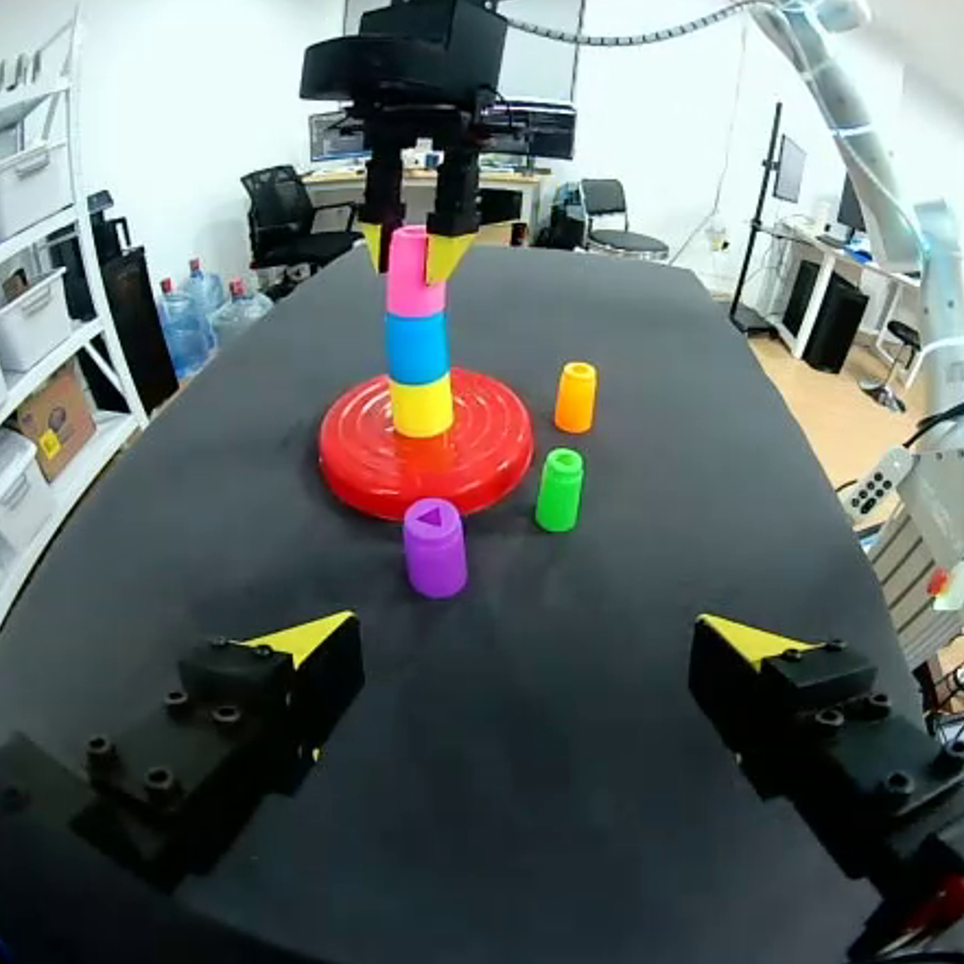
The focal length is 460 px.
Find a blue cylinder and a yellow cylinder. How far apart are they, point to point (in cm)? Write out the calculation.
Blue cylinder: at (418, 339), depth ≈ 29.3 cm
Yellow cylinder: at (422, 409), depth ≈ 32.5 cm
Gap across the image ≈ 4.4 cm
Depth gap = 32.5 - 29.3 = 3.2 cm
Straight-line distance = √(gap across the image² + depth gap²) = √(4.4² + 3.2²) = 5.4 cm
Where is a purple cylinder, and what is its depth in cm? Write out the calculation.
Pixel: (431, 530)
Edge pixels: (405, 552), (463, 545)
Apparent size = √((463 - 405)² + (552 - 545)²) = 58 px
True size ≈ 3.2 cm
Distance from the camera = focal length · true size / apparent size = 460 · 3.2 / 58 = 25.4 cm
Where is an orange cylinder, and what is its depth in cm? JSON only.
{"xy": [578, 377], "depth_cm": 37.1}
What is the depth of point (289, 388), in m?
0.420
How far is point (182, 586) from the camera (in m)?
0.234
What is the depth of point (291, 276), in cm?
240.2
